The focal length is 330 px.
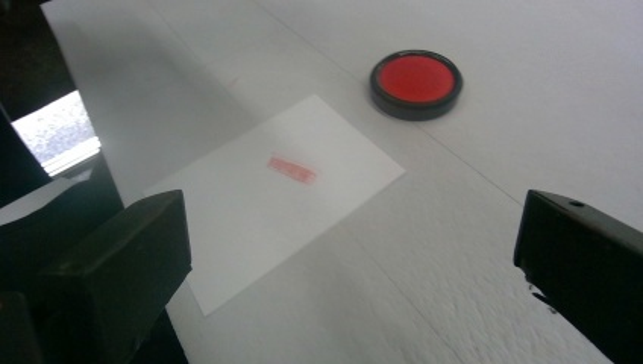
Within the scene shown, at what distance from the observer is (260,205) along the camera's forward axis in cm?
21.3

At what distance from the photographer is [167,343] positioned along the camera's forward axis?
172 mm

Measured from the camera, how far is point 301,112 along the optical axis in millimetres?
257

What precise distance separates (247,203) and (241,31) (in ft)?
0.665

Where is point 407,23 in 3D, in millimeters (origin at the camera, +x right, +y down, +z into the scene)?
(82, -150, 312)

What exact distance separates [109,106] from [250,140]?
139 mm

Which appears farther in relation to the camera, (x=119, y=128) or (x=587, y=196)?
(x=119, y=128)

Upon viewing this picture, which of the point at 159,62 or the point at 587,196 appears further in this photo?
the point at 159,62

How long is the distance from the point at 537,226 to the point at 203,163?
0.687ft

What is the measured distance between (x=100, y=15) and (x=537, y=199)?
457 millimetres

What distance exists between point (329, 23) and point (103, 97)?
21.9 centimetres

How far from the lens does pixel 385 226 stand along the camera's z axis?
196 millimetres

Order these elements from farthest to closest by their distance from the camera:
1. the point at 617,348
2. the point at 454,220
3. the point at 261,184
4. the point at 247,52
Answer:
1. the point at 247,52
2. the point at 261,184
3. the point at 454,220
4. the point at 617,348

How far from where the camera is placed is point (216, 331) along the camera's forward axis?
0.172 metres

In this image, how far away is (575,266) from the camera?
7.3 cm

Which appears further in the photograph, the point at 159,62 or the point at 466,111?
the point at 159,62

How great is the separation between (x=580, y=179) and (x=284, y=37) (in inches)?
10.42

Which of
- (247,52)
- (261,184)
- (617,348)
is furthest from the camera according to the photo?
(247,52)

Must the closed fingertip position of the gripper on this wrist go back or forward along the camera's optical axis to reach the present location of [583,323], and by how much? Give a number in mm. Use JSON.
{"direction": "back", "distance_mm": 41}

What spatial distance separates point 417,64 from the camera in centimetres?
25.9

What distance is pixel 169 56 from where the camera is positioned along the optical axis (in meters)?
0.315

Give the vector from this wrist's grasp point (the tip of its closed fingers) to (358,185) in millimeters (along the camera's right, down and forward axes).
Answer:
(16, -4, 102)

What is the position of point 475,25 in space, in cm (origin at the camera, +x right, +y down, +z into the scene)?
(14.2, -14.4, 30.1)

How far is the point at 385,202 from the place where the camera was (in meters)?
0.205

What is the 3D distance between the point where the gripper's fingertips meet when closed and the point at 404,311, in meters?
0.089

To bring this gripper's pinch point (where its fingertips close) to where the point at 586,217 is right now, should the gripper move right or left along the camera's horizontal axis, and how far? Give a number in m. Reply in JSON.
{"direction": "right", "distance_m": 0.049}

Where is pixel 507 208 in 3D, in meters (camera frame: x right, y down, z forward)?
(0.111, 0.016, 0.196)
